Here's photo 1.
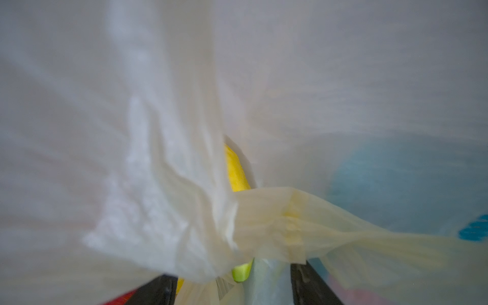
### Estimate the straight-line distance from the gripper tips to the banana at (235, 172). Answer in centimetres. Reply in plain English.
Straight-line range from the fingertips to the banana at (235, 172): 12.6 centimeters.

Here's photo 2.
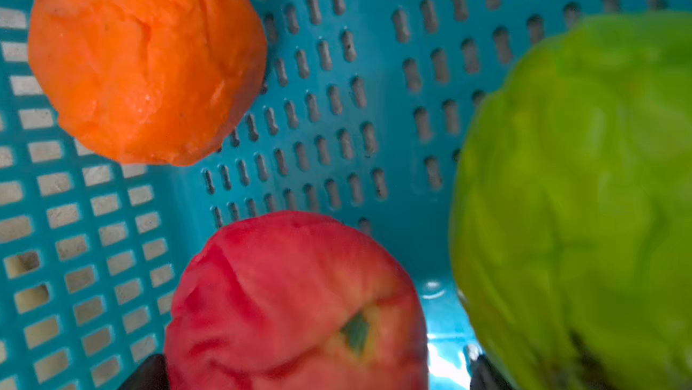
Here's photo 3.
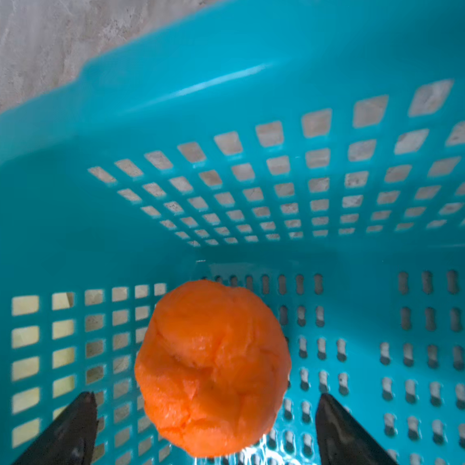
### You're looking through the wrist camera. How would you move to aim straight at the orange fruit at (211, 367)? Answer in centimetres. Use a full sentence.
In the wrist camera view, aligning the jaws with the orange fruit at (211, 367) takes a move of 0.2 centimeters to the right and 0.2 centimeters up.

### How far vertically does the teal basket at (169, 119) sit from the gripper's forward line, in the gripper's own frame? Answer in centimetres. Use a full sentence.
On the wrist cam picture, the teal basket at (169, 119) is away from where the fingers aim, vertically, by 8.4 centimeters up.

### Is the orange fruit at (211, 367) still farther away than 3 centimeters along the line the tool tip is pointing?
no

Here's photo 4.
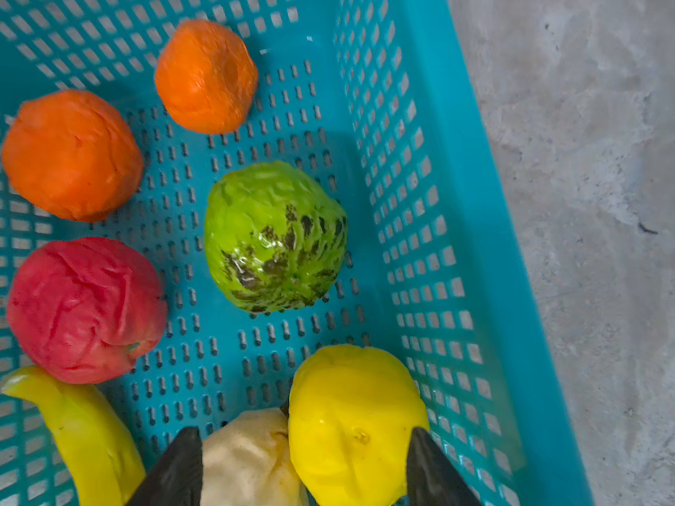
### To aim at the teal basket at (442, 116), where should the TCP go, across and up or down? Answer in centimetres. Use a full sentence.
In the plane at right angles to the fingers, the tool must move to align with the teal basket at (442, 116) by 4.5 centimeters to the right and 6.6 centimeters up.

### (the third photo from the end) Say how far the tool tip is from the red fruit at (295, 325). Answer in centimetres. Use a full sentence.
The red fruit at (295, 325) sits 2.7 centimeters from the gripper's fingertips.

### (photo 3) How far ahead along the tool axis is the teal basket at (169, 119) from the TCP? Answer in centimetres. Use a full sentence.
The forward distance from the fingertips along the gripper's pointing direction to the teal basket at (169, 119) is 0.6 centimeters.

